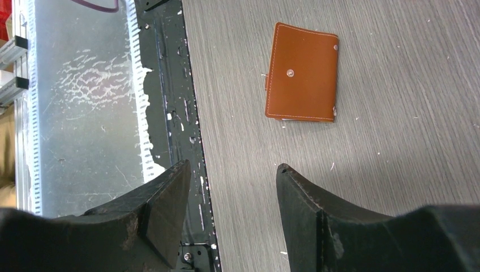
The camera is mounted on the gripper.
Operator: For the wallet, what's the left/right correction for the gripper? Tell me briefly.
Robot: 7.7 cm to the right, approximately.
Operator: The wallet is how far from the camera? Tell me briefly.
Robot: It's roughly 28.4 cm from the lens.
